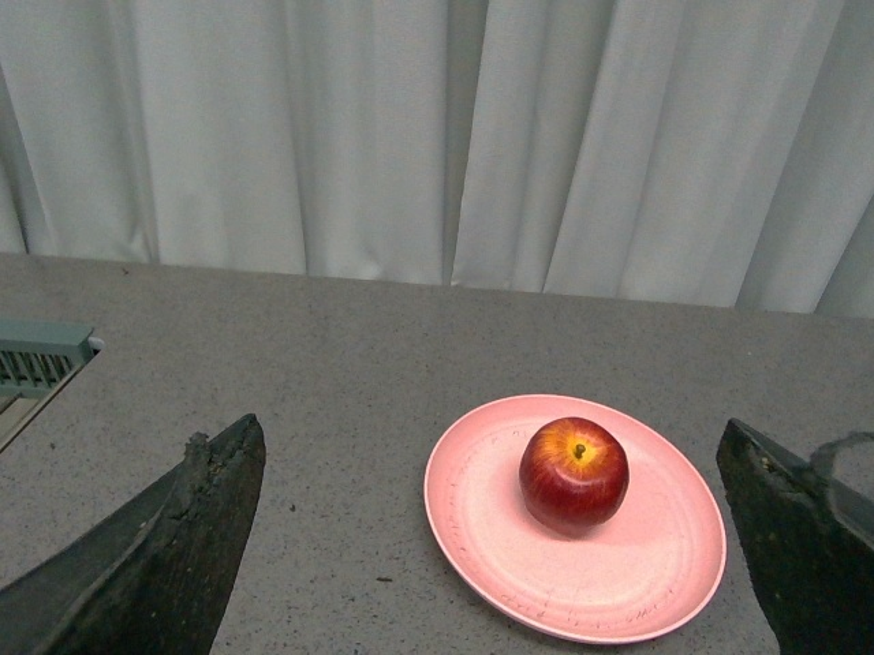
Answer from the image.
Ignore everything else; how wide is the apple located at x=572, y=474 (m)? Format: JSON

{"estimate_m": 0.08}

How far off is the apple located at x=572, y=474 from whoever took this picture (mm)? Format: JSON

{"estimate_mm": 379}

